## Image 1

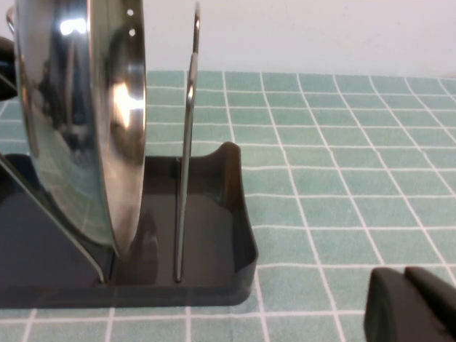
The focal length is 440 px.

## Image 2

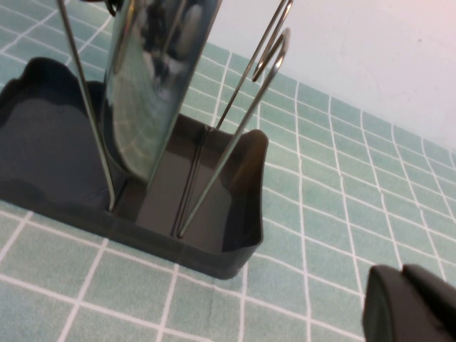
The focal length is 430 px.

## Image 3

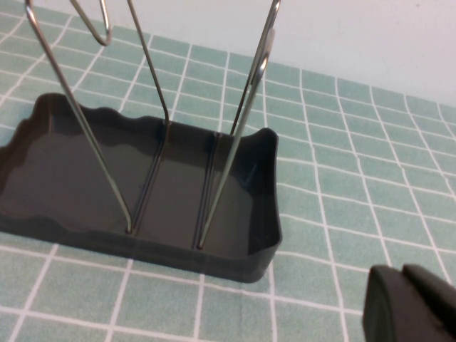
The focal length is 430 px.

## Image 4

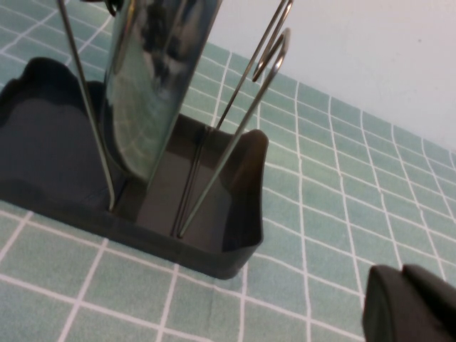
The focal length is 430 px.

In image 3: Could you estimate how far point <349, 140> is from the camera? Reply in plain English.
It's 18.8 in away.

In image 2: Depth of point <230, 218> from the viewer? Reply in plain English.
I'd estimate 13.6 in.

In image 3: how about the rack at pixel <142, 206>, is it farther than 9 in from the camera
yes

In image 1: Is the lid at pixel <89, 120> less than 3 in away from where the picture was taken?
no

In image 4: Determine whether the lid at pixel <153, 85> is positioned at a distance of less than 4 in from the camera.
no

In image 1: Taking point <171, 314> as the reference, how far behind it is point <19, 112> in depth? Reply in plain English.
Point <19, 112> is 7.0 in farther back.

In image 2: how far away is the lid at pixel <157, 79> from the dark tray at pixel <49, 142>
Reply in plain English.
It comes to 6.8 in.

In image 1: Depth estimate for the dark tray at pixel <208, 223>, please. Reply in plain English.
Estimated at 14.2 in.

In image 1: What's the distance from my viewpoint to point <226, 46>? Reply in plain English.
Roughly 21.7 in from the viewpoint.

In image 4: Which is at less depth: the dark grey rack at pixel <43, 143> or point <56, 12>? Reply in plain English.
The dark grey rack at pixel <43, 143> is closest.

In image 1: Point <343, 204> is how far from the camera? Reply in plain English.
Estimated at 15.5 in.

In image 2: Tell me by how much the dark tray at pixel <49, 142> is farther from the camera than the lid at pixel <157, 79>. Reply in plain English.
Around 5.4 in, I think.

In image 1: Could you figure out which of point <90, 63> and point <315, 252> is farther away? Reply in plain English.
Point <315, 252>, I'd say.

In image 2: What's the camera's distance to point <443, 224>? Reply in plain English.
18.9 in or so.

